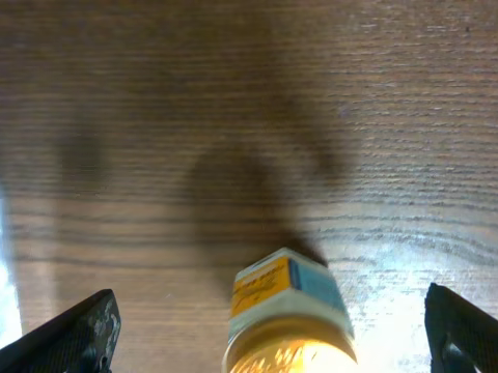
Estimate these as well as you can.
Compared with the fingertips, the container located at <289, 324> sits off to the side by 1 cm to the right.
